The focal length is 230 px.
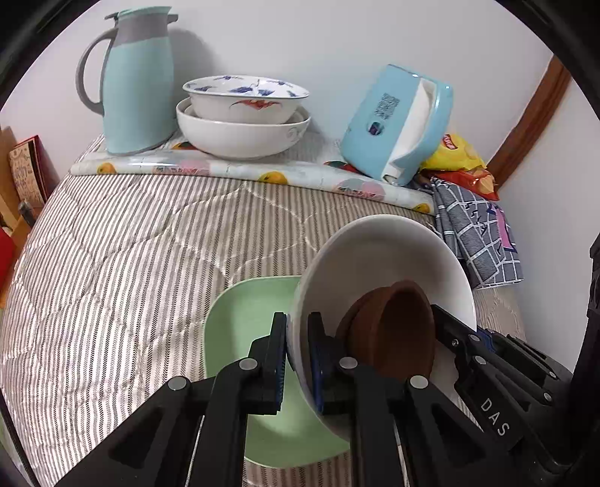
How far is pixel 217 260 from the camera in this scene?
0.219 meters

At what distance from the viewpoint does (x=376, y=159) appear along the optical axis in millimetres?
322

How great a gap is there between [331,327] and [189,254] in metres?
0.160

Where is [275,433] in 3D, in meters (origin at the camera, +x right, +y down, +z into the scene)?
(-0.015, 0.127, 0.134)

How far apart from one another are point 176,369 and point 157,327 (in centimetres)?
4.0

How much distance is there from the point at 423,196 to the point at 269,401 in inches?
15.01

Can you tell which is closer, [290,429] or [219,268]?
[290,429]

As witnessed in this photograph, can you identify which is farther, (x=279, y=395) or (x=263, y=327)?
(x=263, y=327)

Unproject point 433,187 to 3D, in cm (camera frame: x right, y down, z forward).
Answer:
(23.1, -12.4, 32.4)

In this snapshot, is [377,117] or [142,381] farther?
[377,117]

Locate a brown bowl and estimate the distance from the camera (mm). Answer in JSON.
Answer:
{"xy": [398, 322], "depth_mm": 128}

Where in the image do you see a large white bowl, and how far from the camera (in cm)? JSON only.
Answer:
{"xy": [386, 255], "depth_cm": 13.8}

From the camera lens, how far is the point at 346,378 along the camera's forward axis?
0.072m

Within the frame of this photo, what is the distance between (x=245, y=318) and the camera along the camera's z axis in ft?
0.588

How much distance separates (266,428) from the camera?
13.6 cm

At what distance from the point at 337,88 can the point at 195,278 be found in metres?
0.405

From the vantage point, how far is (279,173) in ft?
0.914

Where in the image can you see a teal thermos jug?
(135,79)

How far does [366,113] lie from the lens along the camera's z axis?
0.296m

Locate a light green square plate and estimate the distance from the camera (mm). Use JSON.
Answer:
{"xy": [255, 318], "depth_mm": 183}

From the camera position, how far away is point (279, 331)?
0.097m
